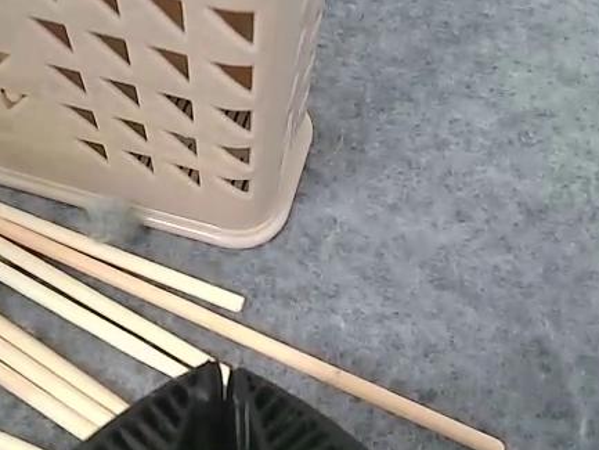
distance camera the spot at pixel column 497, row 298
Say it as you would aloud. Two hundred fourteen millimetres.
distance camera the grey counter at column 504, row 209
Say it as you would aloud. Two hundred thirty-two millimetres.
For this image, determine the depth of the spot at pixel column 446, row 63. Say it as you would aloud. Two hundred sixty-eight millimetres.
Compare the depth of the spot at pixel column 242, row 385 and the spot at pixel column 130, row 121. Which is farther? The spot at pixel column 130, row 121.
